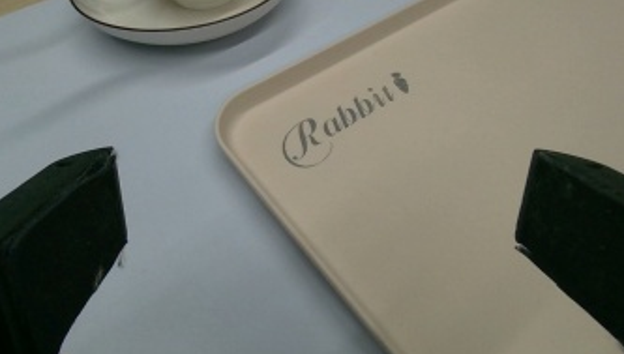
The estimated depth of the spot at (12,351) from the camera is 59 mm.
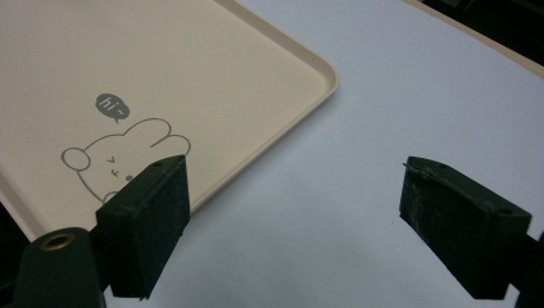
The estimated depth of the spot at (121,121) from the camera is 213 mm.
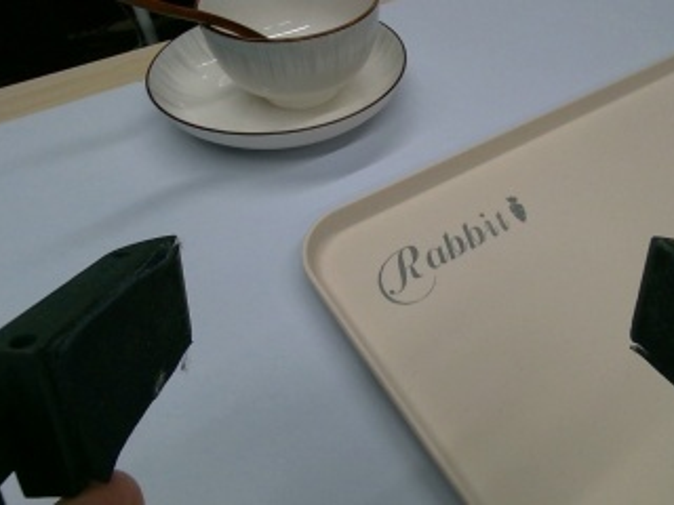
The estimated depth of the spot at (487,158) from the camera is 280 mm.
